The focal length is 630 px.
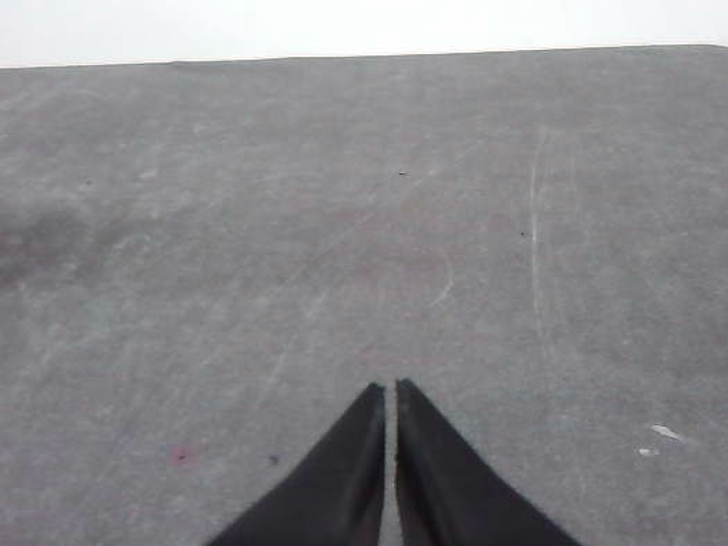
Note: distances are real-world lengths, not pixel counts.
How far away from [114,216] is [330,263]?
0.159 metres

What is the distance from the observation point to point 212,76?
25.87 inches

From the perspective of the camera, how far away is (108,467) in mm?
255

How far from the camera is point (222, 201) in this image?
43.1 centimetres

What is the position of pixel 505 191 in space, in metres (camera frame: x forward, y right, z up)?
(0.423, 0.097, 0.055)

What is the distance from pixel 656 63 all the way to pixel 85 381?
1.992 ft

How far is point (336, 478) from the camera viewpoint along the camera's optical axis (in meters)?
0.087

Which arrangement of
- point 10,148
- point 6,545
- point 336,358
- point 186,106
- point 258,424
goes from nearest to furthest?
point 6,545
point 258,424
point 336,358
point 10,148
point 186,106

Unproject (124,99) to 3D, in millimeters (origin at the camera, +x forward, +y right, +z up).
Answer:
(610, -230, 167)

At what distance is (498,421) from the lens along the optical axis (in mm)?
262

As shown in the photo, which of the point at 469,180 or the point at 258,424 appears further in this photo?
the point at 469,180

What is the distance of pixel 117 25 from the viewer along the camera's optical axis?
687 millimetres

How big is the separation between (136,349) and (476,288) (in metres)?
0.175

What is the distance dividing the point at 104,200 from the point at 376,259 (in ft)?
0.675

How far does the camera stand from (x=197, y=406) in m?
0.279

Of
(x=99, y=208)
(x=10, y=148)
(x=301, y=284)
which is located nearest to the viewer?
(x=301, y=284)

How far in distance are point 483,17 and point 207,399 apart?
1.814ft

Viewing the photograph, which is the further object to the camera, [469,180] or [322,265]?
[469,180]

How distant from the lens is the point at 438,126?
524 millimetres

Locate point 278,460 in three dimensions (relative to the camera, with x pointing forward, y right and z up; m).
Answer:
(0.253, -0.034, -0.074)

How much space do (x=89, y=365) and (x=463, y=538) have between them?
0.891 feet

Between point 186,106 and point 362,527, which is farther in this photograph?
point 186,106

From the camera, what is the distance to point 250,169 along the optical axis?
47.1 cm
